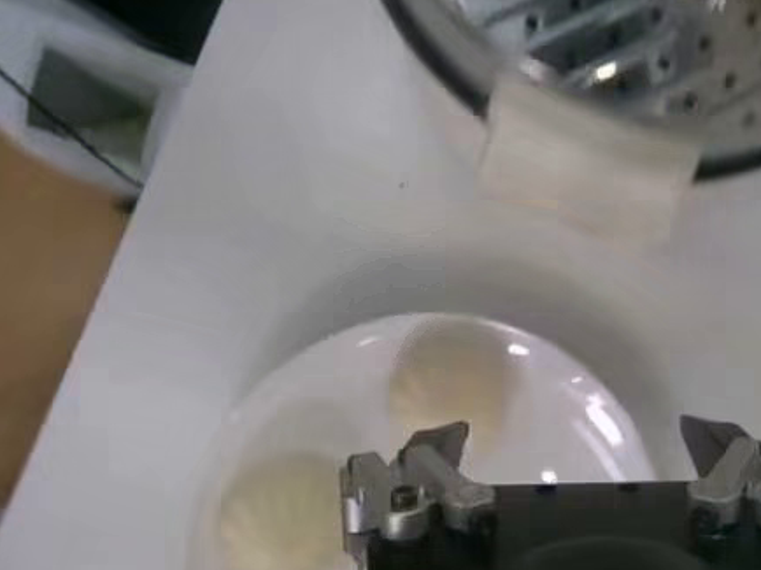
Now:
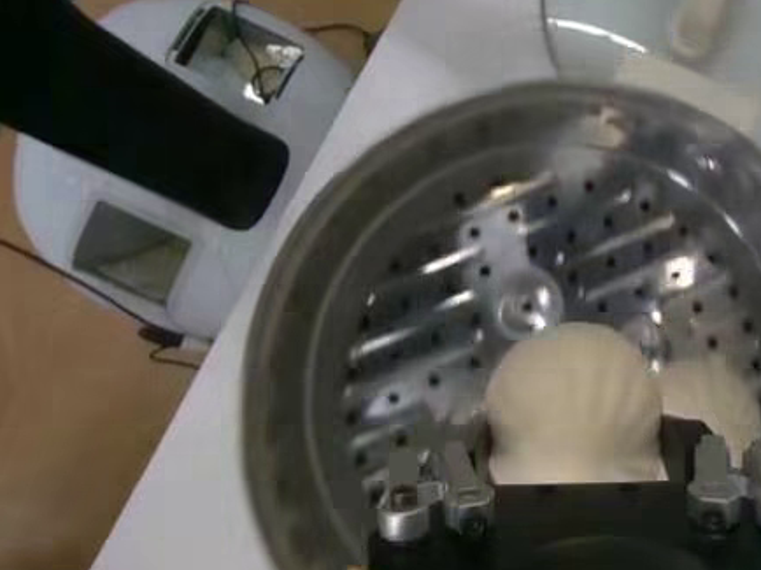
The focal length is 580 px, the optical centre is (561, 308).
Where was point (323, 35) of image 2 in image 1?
out of view
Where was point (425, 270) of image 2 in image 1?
out of view
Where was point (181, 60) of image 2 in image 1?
out of view
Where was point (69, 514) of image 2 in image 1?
hidden
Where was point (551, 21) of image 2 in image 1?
out of view
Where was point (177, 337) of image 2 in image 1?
hidden
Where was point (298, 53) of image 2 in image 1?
out of view
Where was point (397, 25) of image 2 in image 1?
out of view
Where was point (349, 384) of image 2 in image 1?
out of view
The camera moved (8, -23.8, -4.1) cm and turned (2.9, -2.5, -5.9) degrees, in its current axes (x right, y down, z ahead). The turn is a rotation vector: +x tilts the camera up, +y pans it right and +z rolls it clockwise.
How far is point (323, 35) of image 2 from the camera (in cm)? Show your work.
Same point in image 1: out of view, so can't triangulate
Depth by eye ≈ 128.0 cm
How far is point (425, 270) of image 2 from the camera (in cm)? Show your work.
Same point in image 1: out of view, so can't triangulate
Depth by eye ≈ 33.5 cm
